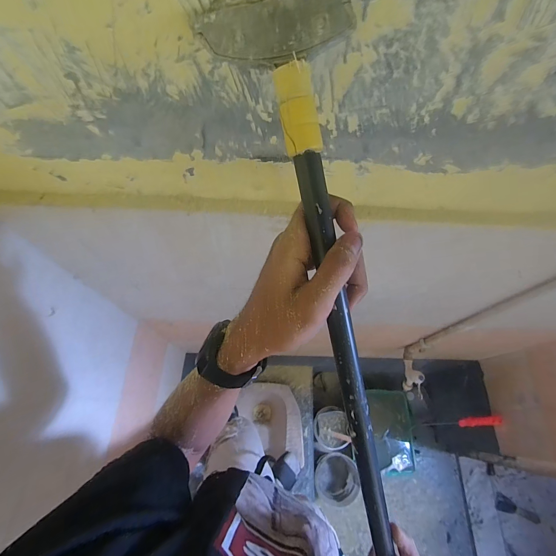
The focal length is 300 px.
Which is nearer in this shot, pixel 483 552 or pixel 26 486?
pixel 26 486

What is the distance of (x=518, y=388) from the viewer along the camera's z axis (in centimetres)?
106.3

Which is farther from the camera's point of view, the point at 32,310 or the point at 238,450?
the point at 238,450

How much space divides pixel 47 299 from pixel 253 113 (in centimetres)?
44.9

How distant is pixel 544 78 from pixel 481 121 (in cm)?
4.4

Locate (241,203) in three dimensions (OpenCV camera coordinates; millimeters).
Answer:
(-44, -91, 358)

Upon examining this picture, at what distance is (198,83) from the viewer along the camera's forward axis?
0.766 ft

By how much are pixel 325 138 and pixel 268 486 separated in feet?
1.598

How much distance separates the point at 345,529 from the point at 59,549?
1.514 m

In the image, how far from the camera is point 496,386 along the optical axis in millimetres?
1152

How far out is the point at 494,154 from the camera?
285 millimetres

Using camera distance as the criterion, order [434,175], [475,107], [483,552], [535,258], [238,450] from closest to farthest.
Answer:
[475,107]
[434,175]
[535,258]
[238,450]
[483,552]

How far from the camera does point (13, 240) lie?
405 mm

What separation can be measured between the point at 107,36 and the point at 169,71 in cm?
4.2

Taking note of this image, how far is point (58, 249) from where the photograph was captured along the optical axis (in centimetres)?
47.1

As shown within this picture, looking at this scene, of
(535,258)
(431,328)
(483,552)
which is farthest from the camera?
(483,552)

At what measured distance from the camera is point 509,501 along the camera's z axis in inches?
60.32

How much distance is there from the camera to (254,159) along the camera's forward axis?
0.301m

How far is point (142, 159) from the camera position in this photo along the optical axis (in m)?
0.306

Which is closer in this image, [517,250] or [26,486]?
[26,486]

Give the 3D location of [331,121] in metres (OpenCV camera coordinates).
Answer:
(0.047, -0.138, 0.260)

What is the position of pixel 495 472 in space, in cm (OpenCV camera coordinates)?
(116.1, 104.0, 158.1)

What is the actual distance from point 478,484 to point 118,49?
218.5cm
